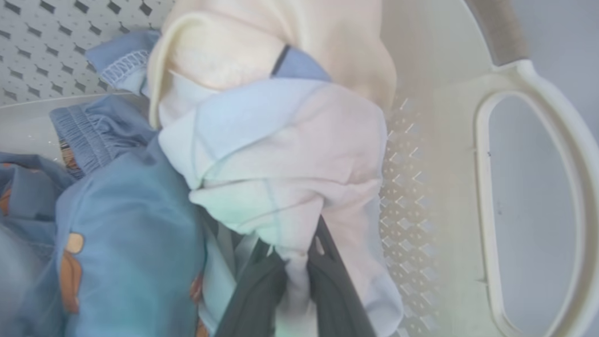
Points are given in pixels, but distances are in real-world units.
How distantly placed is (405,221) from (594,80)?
0.466 m

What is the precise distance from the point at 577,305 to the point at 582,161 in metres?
0.049

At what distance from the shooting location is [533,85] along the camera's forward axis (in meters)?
0.097

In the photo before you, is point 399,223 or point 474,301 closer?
point 474,301

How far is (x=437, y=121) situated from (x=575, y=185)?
5.7cm

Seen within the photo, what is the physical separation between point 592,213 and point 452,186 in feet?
0.164

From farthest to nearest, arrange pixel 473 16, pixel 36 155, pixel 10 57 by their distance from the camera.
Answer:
pixel 36 155
pixel 10 57
pixel 473 16

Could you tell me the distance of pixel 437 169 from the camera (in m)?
0.134

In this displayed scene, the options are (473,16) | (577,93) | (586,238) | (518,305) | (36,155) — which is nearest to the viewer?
(586,238)

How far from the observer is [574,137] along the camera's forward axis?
0.288ft

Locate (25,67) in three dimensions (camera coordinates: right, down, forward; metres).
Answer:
(-0.140, -0.052, 0.142)

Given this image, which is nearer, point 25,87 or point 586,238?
point 586,238

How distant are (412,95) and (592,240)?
8.8cm

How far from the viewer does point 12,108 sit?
0.543ft

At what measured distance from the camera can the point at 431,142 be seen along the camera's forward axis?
134mm

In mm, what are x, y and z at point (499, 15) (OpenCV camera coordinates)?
(72, -55, 101)

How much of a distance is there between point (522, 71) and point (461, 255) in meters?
0.079

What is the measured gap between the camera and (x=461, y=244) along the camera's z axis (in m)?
0.124

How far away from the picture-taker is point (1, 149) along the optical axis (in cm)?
16.8

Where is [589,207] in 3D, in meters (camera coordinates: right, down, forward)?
(0.095, 0.012, 0.085)

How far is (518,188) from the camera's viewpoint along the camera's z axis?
0.320 metres

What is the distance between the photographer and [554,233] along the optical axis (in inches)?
13.05

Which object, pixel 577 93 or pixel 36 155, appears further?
pixel 577 93
